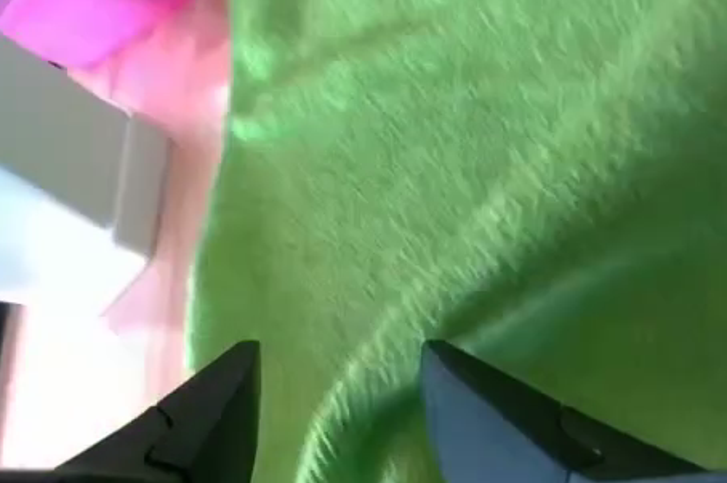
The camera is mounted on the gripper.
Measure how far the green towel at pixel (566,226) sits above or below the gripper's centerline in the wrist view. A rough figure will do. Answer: To bring the jaws onto the green towel at pixel (566,226) vertically in the wrist view, the gripper should travel 1 in up.
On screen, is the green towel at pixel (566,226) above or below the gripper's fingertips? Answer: In the picture, the green towel at pixel (566,226) is above the gripper's fingertips.
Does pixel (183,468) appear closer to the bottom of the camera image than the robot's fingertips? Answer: Yes.
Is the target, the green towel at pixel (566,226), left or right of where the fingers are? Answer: In this image, the green towel at pixel (566,226) sits on the gripper's right.
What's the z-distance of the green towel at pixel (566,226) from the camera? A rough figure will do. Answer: The green towel at pixel (566,226) appears at a camera distance of 4 in.
